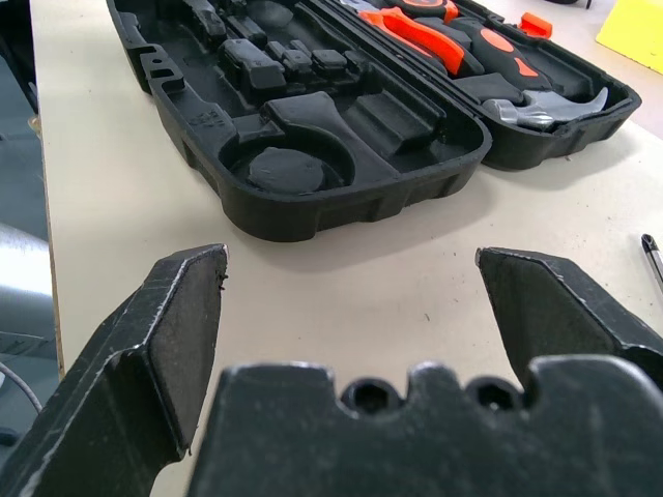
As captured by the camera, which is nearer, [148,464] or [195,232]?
[148,464]

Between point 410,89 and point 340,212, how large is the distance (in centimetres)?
11.0

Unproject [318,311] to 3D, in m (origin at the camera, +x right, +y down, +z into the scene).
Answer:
(-0.003, 0.024, 0.154)

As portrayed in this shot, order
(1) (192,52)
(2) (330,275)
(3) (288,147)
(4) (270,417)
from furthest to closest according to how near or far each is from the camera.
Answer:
(1) (192,52) > (3) (288,147) > (2) (330,275) > (4) (270,417)

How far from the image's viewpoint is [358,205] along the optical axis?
177 mm

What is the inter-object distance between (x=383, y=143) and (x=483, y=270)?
0.13m

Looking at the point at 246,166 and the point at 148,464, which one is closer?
the point at 148,464

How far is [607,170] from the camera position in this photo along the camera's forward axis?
0.881ft

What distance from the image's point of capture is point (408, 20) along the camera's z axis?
307mm

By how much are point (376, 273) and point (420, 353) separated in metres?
0.04

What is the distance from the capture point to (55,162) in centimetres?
19.5

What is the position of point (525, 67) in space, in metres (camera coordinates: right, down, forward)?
(0.136, -0.123, 0.282)

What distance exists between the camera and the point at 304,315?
152 millimetres

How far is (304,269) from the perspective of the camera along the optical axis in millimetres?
167

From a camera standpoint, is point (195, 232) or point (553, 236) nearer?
point (195, 232)

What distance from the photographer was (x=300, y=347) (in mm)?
142

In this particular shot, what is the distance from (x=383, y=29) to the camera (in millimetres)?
287

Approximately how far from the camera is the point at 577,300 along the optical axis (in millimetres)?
67

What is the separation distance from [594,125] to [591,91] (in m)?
0.06

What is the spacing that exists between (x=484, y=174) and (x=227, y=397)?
227mm

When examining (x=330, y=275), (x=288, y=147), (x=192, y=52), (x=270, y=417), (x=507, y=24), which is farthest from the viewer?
(x=507, y=24)

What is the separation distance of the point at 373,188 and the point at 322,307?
0.05 meters

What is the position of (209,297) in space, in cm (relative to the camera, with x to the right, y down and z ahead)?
(-2.6, 1.1, 9.0)
